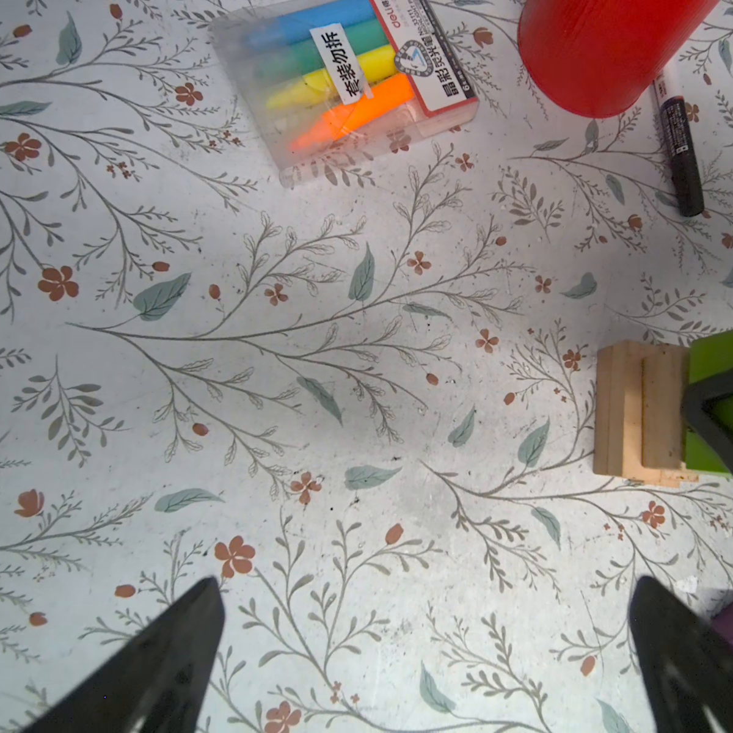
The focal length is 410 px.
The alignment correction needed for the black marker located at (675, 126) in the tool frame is 18.7 centimeters right and 10.0 centimeters up.
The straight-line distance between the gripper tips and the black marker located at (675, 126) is 35.1 centimeters.
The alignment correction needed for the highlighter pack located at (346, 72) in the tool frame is 4.5 centimeters left and 12.5 centimeters up.
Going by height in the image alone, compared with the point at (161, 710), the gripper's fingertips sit higher.
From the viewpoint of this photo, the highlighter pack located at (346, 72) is 25.0 centimeters away.
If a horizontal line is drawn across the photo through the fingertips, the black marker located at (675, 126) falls above it.
